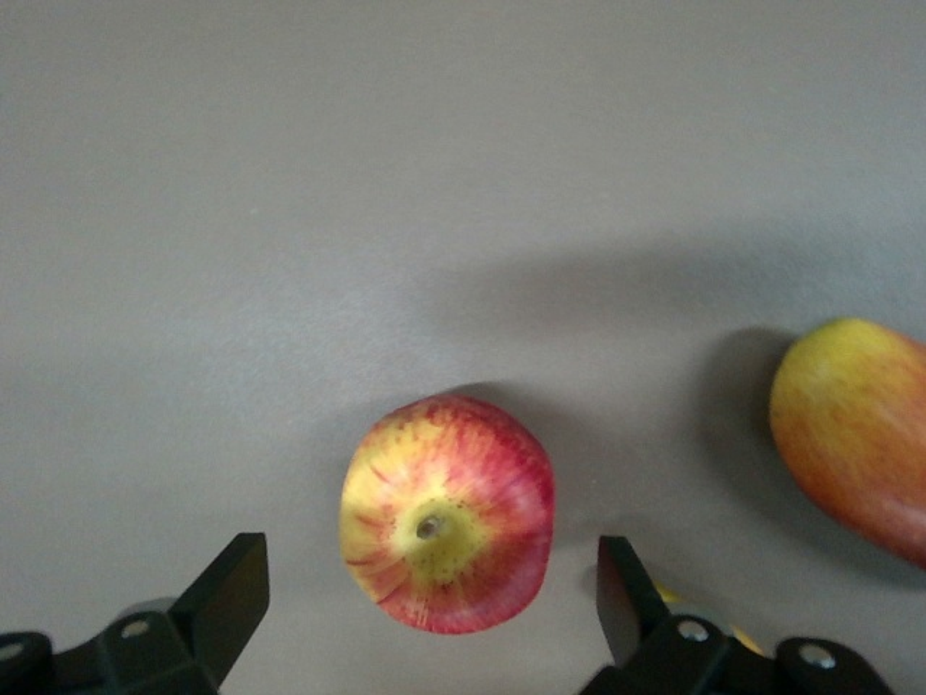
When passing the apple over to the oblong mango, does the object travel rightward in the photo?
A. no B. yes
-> B
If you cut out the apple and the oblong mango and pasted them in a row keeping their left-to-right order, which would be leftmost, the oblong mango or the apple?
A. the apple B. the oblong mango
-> A
